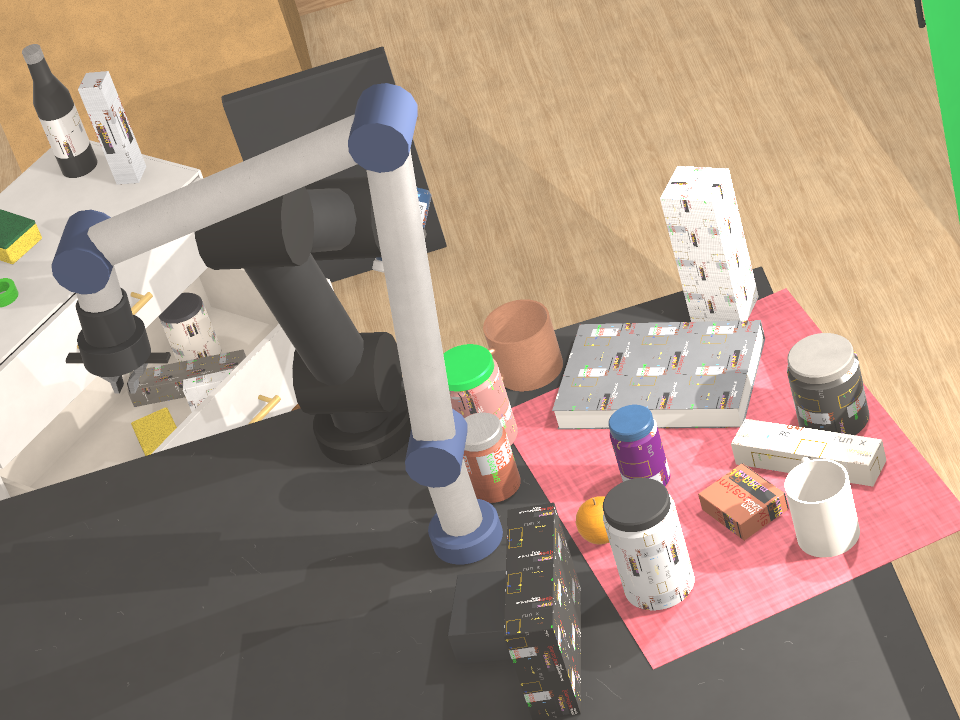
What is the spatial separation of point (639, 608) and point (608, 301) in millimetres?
1779

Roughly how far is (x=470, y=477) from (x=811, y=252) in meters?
1.669

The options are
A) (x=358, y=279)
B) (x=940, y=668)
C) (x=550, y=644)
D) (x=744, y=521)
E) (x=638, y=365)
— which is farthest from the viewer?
(x=358, y=279)

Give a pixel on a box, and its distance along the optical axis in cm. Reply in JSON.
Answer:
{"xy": [808, 443], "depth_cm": 346.9}

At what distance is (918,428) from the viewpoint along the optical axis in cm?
465.9

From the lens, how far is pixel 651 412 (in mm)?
3599

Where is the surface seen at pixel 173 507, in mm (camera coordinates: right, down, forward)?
(-409, 197, 3730)

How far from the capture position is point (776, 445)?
3480 millimetres

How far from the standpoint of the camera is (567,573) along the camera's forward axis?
3.346 m

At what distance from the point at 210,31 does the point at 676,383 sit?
1.994 meters

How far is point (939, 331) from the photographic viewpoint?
4.828 metres

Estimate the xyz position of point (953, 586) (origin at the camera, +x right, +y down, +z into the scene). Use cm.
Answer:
(74.0, 35.4, 437.1)

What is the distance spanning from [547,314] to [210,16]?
5.955 ft

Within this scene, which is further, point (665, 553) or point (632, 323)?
point (632, 323)

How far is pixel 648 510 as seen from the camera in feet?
10.773

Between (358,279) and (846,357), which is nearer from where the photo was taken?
(846,357)

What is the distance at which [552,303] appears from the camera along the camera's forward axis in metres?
5.144

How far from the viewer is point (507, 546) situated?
329.9 cm
